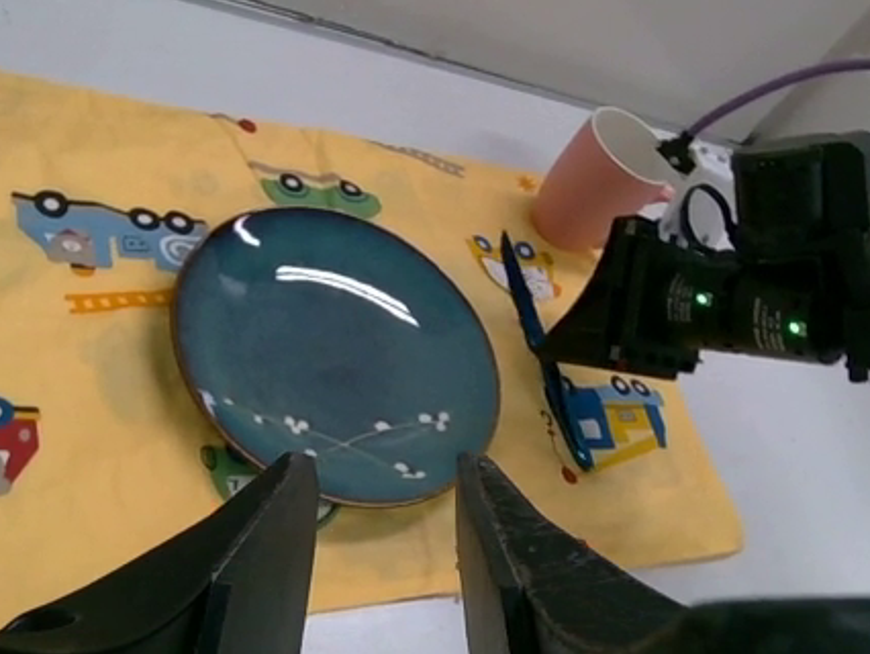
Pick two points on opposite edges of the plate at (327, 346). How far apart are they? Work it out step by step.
Real size ≈ 21.1 cm
Edges: (179, 276), (492, 433)
Size in pixels = √((492 - 179)² + (433 - 276)²) = 350 px
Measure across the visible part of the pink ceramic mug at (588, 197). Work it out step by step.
Real size ≈ 12.1 cm
Edges: (546, 240), (653, 133)
Size in pixels = √((653 - 546)² + (240 - 133)²) = 151 px
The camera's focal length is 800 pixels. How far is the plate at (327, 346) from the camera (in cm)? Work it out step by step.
Distance from the camera = focal length · real size / size in pixels = 800 · 21.1 / 350 = 48.2 cm
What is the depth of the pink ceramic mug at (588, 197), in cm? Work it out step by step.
Distance from the camera = focal length · real size / size in pixels = 800 · 12.1 / 151 = 64.1 cm
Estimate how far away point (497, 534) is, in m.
0.100
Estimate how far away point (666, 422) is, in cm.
62.8
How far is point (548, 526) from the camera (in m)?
0.104
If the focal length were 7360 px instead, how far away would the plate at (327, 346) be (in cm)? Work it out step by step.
Distance from the camera = focal length · real size / size in pixels = 7360 · 21.1 / 350 = 443.7 cm
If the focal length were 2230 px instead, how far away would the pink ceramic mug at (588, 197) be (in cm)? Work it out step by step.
Distance from the camera = focal length · real size / size in pixels = 2230 · 12.1 / 151 = 178.7 cm
